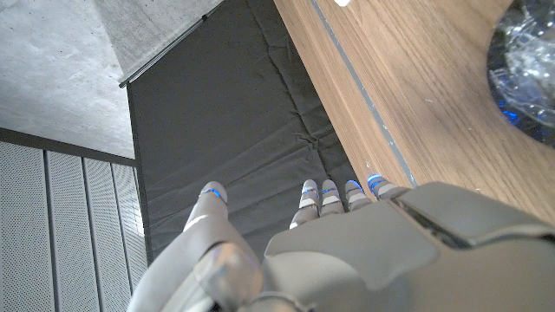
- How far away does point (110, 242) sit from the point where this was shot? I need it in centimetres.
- approximately 136.5 centimetres
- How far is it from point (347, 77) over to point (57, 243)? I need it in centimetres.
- approximately 169.3 centimetres
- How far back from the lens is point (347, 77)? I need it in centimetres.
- approximately 33.1 centimetres
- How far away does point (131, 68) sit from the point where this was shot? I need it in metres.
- approximately 1.035 metres
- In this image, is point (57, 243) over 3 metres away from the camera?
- no
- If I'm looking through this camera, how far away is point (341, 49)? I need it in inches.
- approximately 12.4 inches
